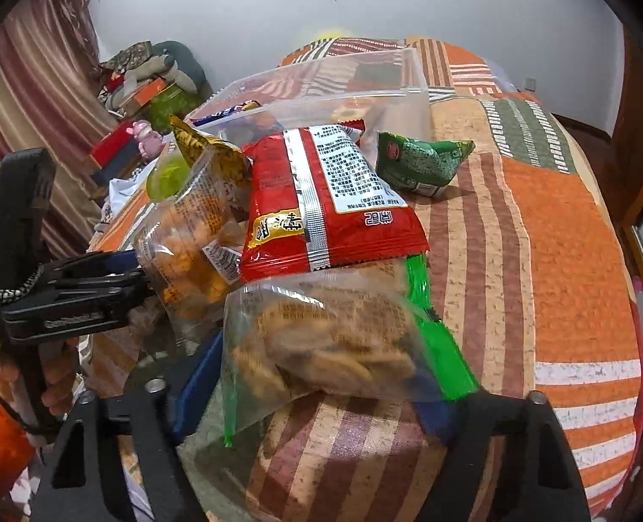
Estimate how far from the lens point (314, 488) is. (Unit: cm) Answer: Roughly 7.9 centimeters.
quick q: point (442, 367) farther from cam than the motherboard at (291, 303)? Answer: This photo doesn't show any motherboard.
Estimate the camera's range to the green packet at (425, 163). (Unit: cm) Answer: Roughly 15.4 centimeters.
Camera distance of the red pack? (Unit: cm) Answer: Roughly 10.7 centimeters.
